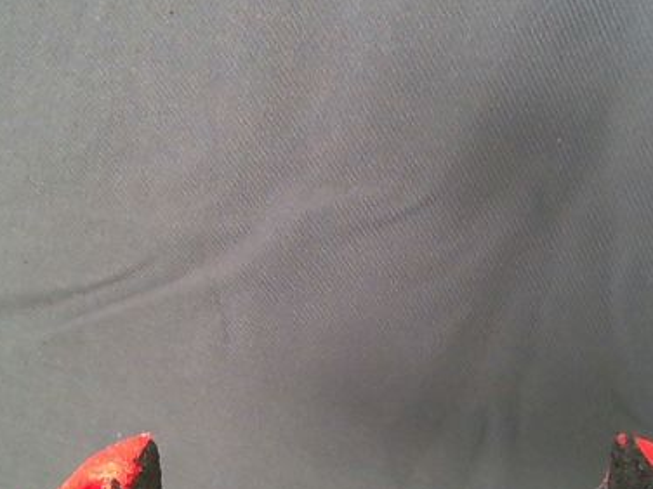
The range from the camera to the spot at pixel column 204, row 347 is 19 cm.
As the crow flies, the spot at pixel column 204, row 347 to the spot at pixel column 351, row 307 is 4 cm.
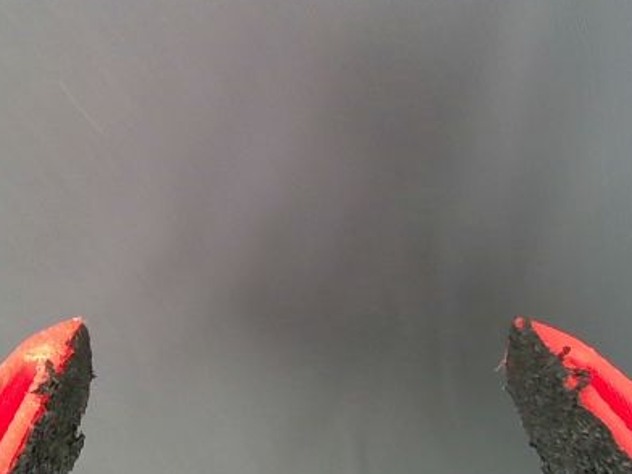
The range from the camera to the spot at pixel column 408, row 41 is 17 cm.
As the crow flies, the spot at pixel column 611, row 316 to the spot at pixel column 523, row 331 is 14 cm.
